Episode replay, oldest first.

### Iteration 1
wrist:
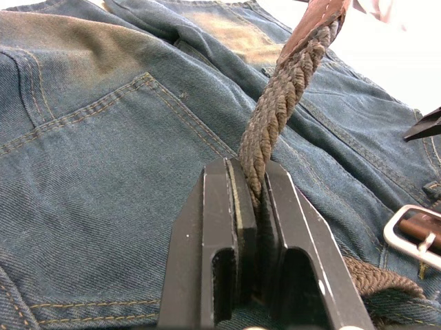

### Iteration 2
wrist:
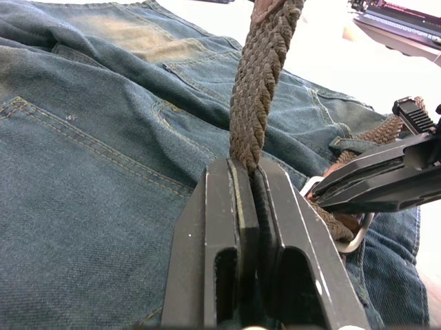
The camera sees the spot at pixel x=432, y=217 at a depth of 21.6cm.
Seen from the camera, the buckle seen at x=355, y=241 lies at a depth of 16.1cm.
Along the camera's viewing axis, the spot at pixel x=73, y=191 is 15.5cm out.
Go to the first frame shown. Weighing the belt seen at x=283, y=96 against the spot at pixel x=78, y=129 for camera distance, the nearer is the belt seen at x=283, y=96.
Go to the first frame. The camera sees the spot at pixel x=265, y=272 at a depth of 6.4cm.
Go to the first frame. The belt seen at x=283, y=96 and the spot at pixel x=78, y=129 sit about 15.7cm from each other.
